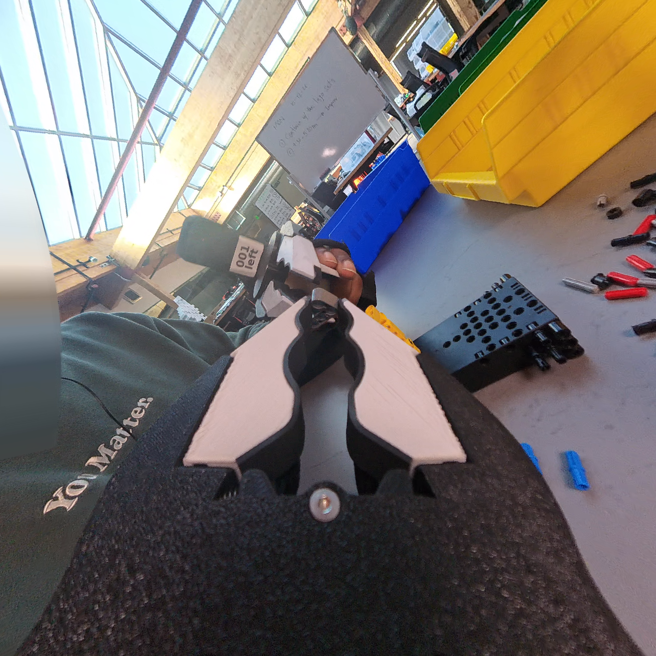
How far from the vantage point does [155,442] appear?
6.7cm

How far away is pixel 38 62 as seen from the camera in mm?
3678

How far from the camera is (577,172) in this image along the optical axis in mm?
244

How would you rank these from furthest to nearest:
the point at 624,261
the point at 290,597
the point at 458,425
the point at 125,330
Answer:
the point at 125,330 → the point at 624,261 → the point at 458,425 → the point at 290,597

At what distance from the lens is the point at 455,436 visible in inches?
2.70

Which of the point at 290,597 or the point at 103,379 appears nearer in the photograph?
the point at 290,597

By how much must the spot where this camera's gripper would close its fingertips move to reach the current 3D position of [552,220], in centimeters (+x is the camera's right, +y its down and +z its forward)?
(19.3, -7.8, 8.4)

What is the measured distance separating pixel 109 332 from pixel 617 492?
46.8 cm

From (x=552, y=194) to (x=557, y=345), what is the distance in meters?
0.187

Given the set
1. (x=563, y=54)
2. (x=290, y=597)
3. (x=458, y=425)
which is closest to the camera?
(x=290, y=597)

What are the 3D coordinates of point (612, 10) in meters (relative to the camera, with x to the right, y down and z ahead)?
(0.195, -0.218, 0.189)

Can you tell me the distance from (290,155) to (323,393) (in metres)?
2.432

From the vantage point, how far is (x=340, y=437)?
268mm

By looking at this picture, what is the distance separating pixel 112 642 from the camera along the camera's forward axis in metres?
0.037

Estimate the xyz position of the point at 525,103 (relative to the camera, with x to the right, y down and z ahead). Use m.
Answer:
(0.154, -0.176, 0.215)

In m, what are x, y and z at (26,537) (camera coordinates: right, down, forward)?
(-0.194, 0.135, 0.177)

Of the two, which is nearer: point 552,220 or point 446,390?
point 446,390

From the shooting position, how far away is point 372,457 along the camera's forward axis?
7.1 cm

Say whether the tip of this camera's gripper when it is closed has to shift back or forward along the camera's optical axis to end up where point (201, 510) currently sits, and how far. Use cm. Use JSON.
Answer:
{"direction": "back", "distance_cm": 10.2}

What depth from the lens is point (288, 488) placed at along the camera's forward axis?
27.0 cm

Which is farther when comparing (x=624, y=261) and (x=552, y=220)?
(x=552, y=220)

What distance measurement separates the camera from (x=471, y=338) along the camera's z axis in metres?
0.190

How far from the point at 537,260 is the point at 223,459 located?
0.859 feet

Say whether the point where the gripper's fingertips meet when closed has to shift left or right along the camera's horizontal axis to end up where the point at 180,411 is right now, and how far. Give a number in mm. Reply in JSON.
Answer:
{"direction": "left", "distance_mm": 40}

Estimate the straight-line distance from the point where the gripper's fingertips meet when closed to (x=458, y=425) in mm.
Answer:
96

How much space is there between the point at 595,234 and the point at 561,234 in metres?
0.026

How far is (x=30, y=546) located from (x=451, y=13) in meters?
6.731
